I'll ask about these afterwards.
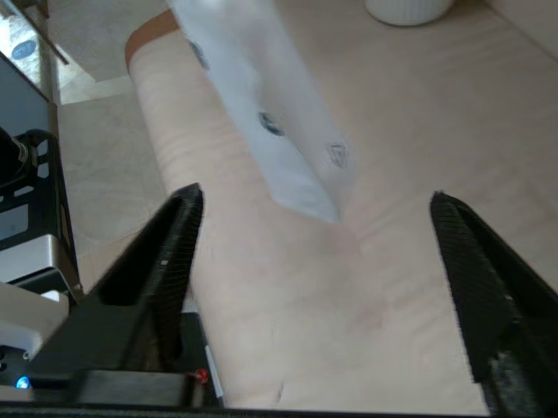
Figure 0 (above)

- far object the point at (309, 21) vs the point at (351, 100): point at (309, 21)
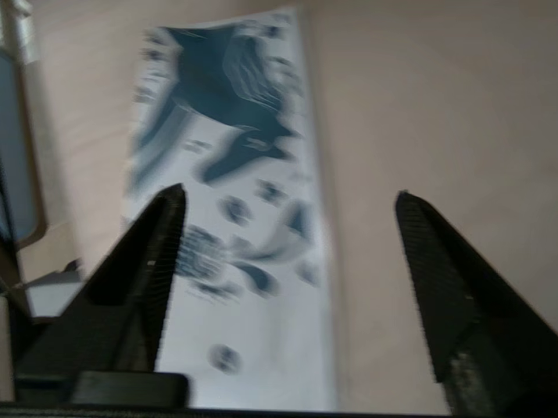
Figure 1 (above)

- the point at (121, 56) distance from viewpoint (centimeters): 26.6
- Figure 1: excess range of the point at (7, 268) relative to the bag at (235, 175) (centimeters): 23.7
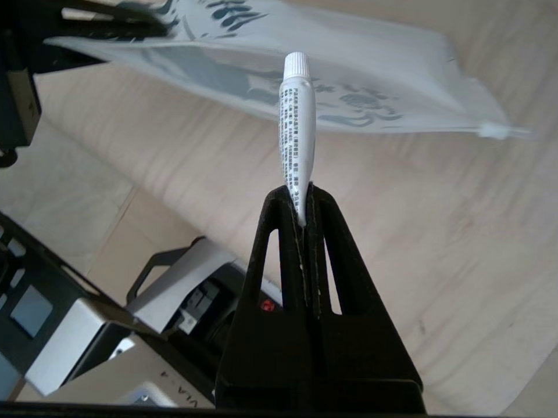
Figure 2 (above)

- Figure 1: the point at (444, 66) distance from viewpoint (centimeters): 21.4
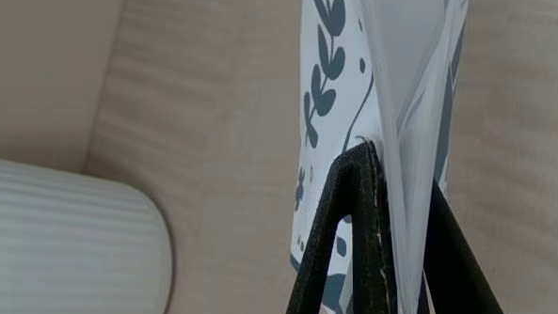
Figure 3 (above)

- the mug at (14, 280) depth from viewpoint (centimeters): 24.4
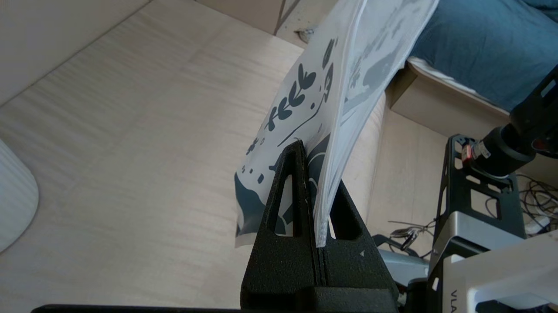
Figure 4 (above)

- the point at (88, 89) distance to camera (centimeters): 28.5
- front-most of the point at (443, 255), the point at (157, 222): point at (157, 222)
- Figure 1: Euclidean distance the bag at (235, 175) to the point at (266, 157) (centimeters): 2.1
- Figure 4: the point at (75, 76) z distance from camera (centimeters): 28.9
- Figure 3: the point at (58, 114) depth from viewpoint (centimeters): 35.5
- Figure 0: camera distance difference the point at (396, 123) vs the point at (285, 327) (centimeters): 6.2
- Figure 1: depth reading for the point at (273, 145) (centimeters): 21.8
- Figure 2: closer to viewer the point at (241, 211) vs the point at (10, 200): point at (241, 211)
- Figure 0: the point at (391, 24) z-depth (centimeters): 37.4
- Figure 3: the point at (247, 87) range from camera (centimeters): 28.0
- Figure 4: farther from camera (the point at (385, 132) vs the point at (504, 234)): point at (385, 132)
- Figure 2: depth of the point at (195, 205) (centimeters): 29.6
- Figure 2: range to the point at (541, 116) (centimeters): 23.0
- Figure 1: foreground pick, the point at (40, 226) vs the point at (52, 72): point at (52, 72)
